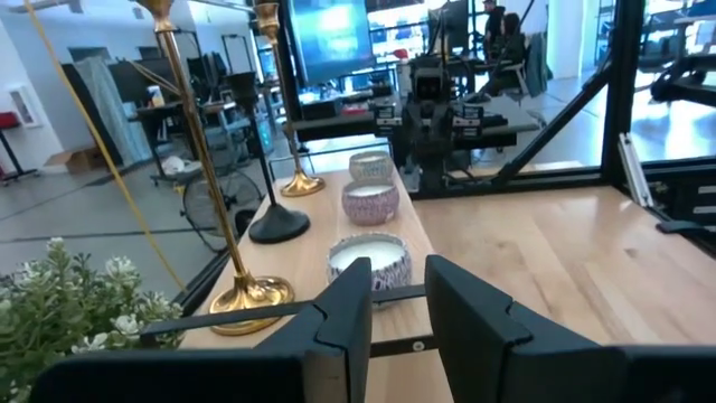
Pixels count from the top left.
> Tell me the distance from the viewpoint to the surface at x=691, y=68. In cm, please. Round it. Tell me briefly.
Close to 84 cm.
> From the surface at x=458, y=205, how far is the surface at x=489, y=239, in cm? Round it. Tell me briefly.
That's roughly 15 cm.
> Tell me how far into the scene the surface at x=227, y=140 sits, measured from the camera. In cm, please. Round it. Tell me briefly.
The camera is 486 cm from the surface at x=227, y=140.
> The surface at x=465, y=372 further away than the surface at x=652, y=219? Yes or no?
No
